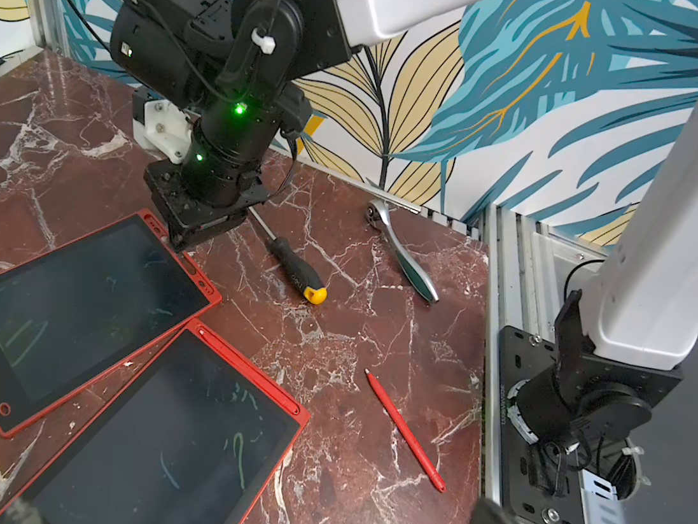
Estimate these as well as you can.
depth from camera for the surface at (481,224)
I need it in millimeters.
698 millimeters from the camera.
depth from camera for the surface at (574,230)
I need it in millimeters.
719 millimeters from the camera.
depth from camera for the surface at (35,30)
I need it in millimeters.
588 millimeters from the camera.
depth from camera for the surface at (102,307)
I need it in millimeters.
373 millimeters from the camera.
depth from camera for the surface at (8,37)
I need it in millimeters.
546 millimeters from the camera.
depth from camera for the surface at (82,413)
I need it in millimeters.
317 millimeters from the camera.
